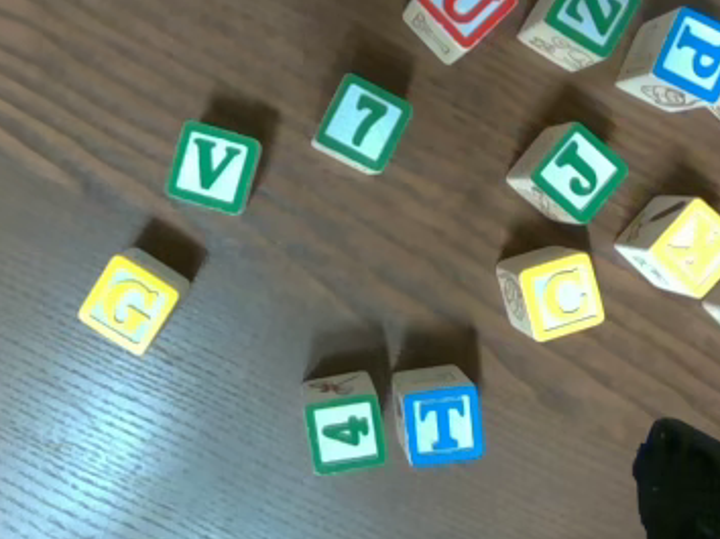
**Question:** Does the left half of the photo contain more or less of the yellow cube seen at x=137, y=291 than the right half?
A) more B) less
**Answer:** A)

**Question:** If a robot asked for the leftmost of the yellow-edged wooden cube seen at x=680, y=245 and the B-sided cube seen at x=568, y=173 picked the yellow-edged wooden cube seen at x=680, y=245, did it make a mistake?
A) no B) yes
**Answer:** B)

**Question:** If crop_x is updated from the yellow-edged wooden cube seen at x=680, y=245's center x to the yellow cube seen at x=137, y=291's center x, does the crop move toward the left or right?
A) left B) right
**Answer:** A)

**Question:** Holding the gripper still, which way must the B-sided cube seen at x=568, y=173 be shifted, right or left as the camera sees it, to end up at the gripper?
A) left B) right
**Answer:** A)

